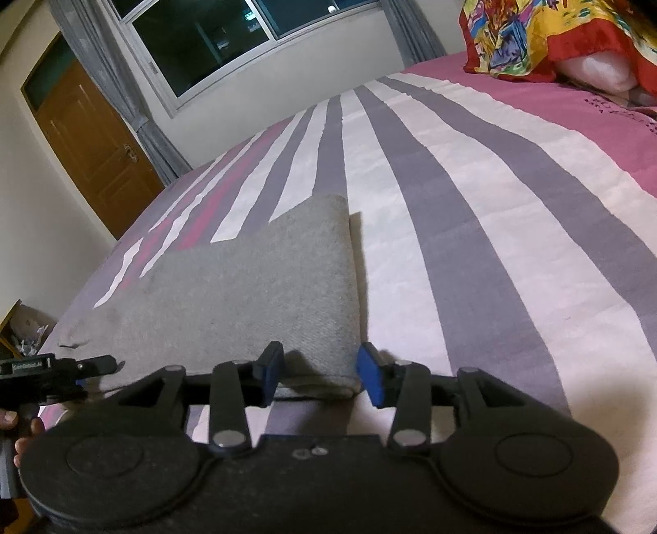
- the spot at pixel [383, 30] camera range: 1446 mm
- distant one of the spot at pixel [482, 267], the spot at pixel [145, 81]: the spot at pixel [145, 81]
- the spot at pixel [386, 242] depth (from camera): 231 mm
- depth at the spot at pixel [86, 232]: 2157 mm
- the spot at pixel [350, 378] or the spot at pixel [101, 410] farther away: the spot at pixel [350, 378]
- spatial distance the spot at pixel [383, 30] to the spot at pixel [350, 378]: 2128 mm
